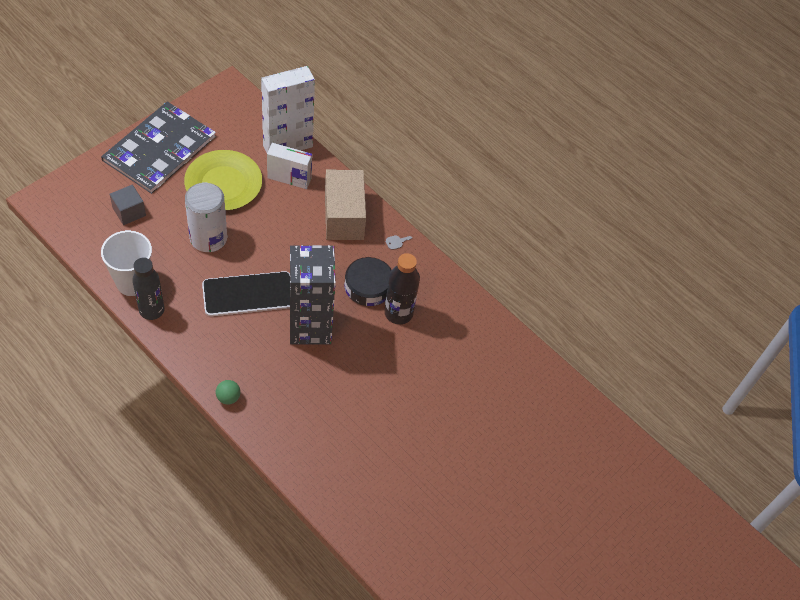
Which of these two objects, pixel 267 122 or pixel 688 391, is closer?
pixel 267 122

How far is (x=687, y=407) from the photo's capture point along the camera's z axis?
8.850 ft

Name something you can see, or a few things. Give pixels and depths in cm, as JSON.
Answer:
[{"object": "cup", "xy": [124, 257], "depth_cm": 186.3}, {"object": "box", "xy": [288, 109], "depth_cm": 195.9}]

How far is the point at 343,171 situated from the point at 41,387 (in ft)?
3.462

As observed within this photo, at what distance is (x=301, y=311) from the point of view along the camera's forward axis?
1754 mm

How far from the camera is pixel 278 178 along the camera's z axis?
2.018 m

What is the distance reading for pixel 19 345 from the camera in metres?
2.627

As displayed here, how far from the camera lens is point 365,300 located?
187.7 centimetres

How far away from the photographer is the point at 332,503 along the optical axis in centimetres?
169.6

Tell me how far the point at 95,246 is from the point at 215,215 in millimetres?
239

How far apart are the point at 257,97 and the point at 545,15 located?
1551mm

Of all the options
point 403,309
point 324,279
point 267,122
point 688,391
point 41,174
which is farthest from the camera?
point 41,174

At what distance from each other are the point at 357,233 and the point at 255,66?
1.397 metres

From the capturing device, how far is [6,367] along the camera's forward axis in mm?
2592

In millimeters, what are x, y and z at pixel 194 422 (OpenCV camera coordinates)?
(-482, 287, 2559)

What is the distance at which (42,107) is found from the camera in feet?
9.939

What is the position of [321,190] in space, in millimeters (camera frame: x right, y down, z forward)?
(-146, -203, 2023)

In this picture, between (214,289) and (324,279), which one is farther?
(214,289)
